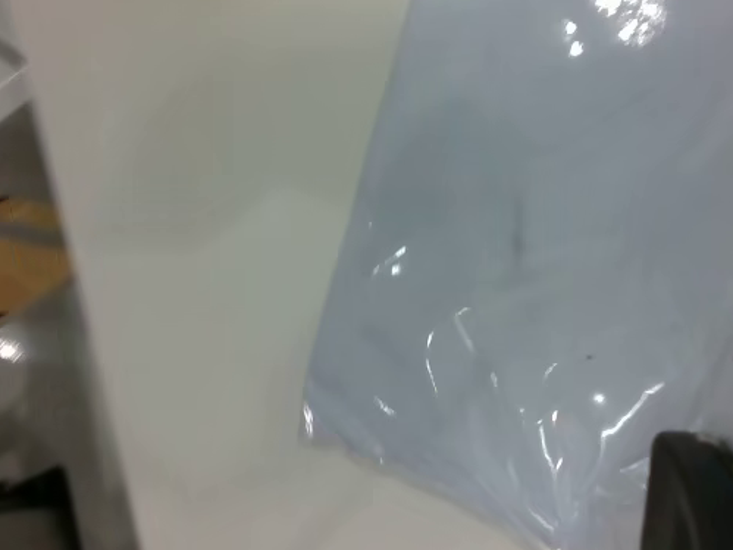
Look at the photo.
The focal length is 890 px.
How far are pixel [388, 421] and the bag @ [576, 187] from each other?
8.8 centimeters
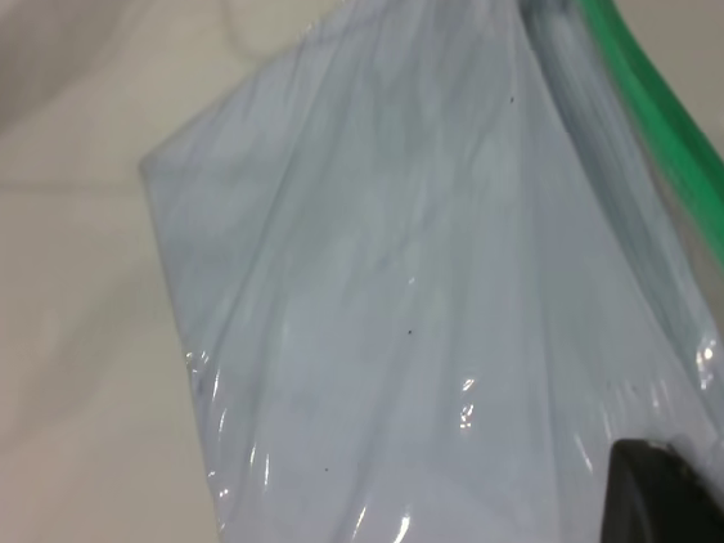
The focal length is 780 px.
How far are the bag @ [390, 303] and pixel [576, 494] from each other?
10.0 centimeters
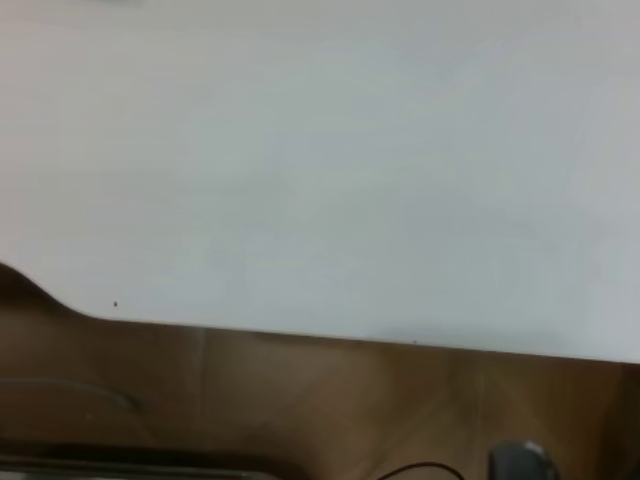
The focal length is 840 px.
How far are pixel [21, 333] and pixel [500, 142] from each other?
97.2 centimeters
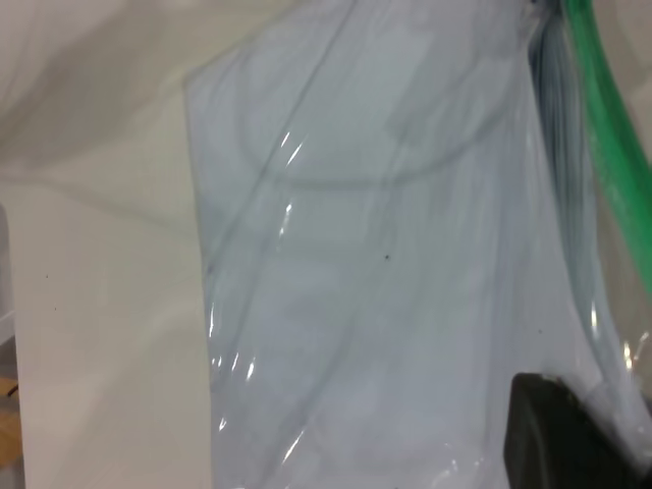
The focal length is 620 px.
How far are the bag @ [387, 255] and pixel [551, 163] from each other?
7.7 centimeters
